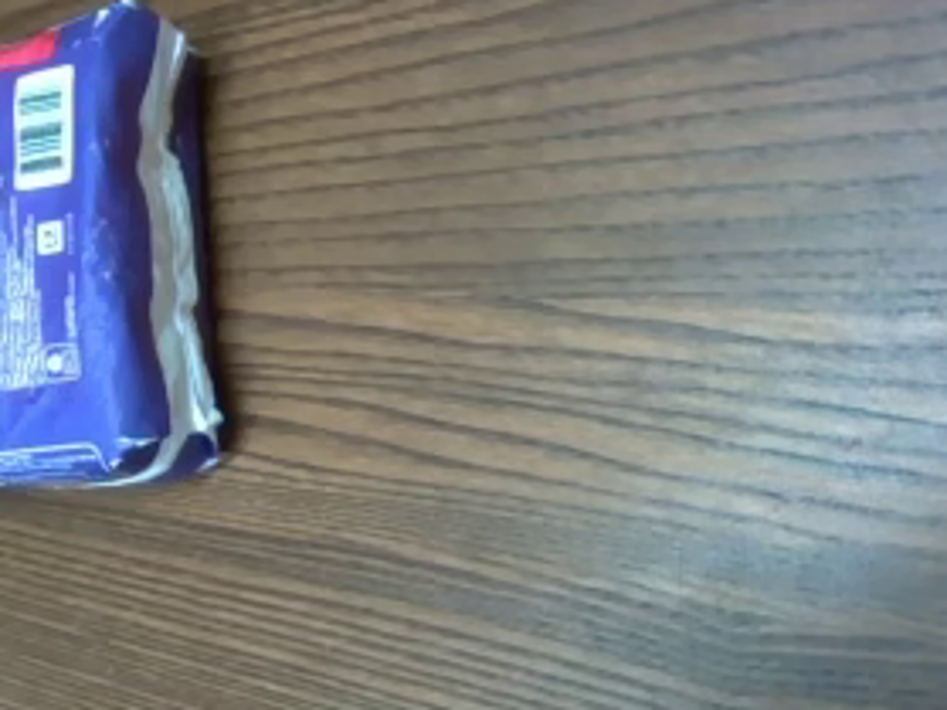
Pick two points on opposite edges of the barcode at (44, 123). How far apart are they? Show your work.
Physical size ≈ 3.2 cm
Edge pixels: (44, 73), (44, 188)
Apparent size = 188 − 73 = 115 px
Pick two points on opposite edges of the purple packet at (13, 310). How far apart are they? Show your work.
Physical size ≈ 12.2 cm
Edge pixels: (9, 44), (17, 482)
Apparent size = √((17 − 9)² + (482 − 44)²) = 438 px
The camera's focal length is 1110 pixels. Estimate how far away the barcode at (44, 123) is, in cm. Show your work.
Distance = focal length × physical size ÷ apparent size = 1110 × 3.2 ÷ 115 = 30.9 cm
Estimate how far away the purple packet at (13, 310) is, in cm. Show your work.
Distance = focal length × physical size ÷ apparent size = 1110 × 12.2 ÷ 438 = 30.9 cm
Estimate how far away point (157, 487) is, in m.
0.348
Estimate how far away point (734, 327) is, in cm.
26.7
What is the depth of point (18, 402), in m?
0.300
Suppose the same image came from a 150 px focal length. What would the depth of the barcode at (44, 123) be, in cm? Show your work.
Distance = focal length × physical size ÷ apparent size = 150 × 3.2 ÷ 115 = 4.2 cm
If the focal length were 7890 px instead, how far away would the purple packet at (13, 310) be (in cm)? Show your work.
Distance = focal length × physical size ÷ apparent size = 7890 × 12.2 ÷ 438 = 219.8 cm
